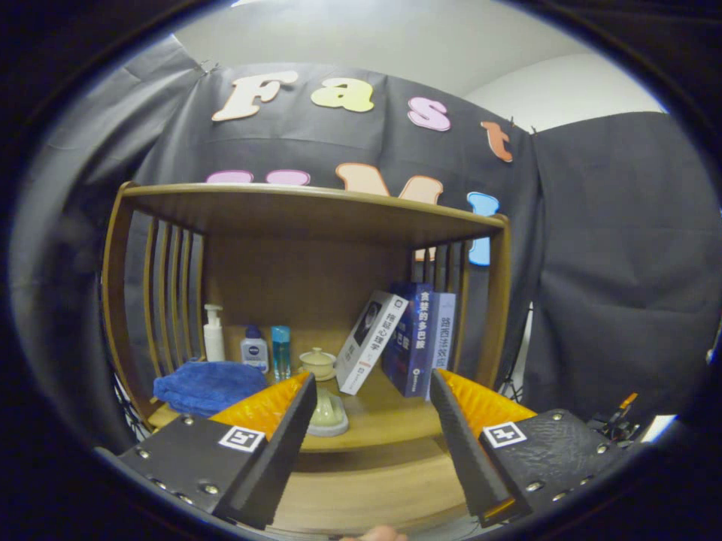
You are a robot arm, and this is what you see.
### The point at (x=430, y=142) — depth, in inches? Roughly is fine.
About 31 inches from the camera.

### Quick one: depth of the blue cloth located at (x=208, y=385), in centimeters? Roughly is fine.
I'd estimate 31 centimeters.

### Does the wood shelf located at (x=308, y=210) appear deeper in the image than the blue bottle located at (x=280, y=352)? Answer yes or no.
No

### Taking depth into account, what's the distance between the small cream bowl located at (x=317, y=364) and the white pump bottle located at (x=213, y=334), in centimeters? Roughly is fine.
Somewhere around 25 centimeters.

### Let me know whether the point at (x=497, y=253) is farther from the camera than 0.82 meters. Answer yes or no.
No

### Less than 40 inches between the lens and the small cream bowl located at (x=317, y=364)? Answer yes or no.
Yes

